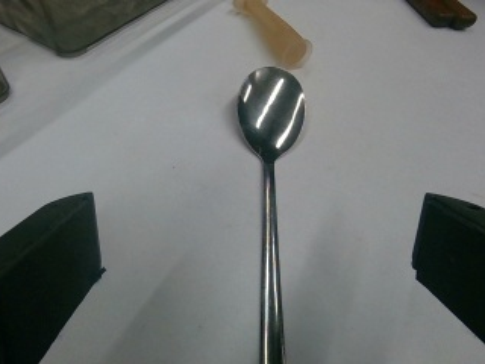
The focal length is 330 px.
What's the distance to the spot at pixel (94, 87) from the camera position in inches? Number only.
7.2
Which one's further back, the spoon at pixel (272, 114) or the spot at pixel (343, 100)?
spot at pixel (343, 100)
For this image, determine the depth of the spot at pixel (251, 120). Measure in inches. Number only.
6.7
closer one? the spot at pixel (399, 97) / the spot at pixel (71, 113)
spot at pixel (71, 113)
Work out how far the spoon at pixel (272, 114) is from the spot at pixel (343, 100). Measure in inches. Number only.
2.3
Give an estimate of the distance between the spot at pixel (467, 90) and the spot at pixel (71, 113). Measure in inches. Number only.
9.8
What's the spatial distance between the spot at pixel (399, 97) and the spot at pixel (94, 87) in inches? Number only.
7.3
